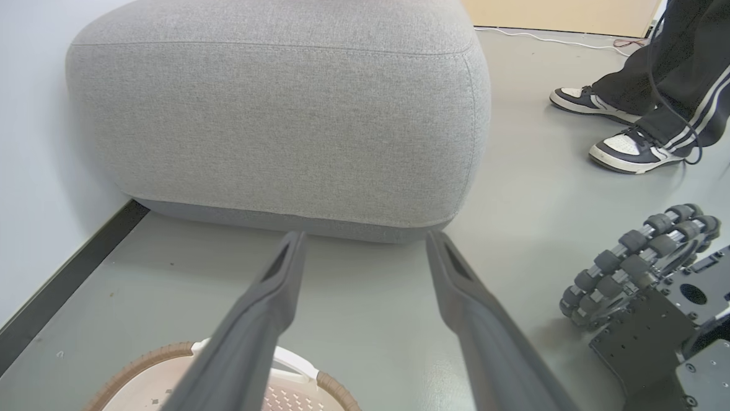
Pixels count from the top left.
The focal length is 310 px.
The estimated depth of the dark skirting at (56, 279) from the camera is 45.7 cm.
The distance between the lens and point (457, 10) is 35.8 cm.
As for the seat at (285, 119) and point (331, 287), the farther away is point (331, 287).
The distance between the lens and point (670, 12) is 59.2 cm.
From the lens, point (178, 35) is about 32.5 cm away.
